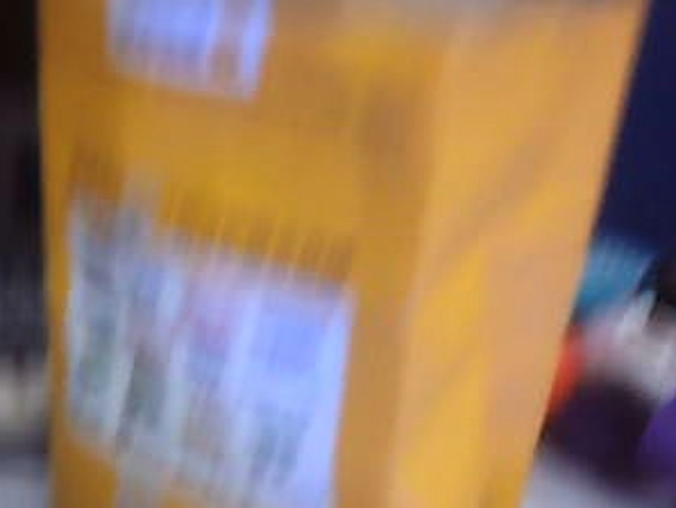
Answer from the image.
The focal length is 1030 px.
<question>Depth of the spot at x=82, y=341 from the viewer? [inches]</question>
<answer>Somewhere near 14.2 in.</answer>
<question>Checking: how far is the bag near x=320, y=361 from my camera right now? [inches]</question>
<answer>Somewhere near 11.5 in.</answer>
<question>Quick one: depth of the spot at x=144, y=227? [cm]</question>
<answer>It's about 32.0 cm away.</answer>
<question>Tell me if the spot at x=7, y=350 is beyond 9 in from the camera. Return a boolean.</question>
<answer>True</answer>
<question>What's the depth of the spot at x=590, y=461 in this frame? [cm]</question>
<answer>About 63.4 cm from the camera.</answer>
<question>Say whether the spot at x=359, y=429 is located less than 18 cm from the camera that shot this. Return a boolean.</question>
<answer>False</answer>
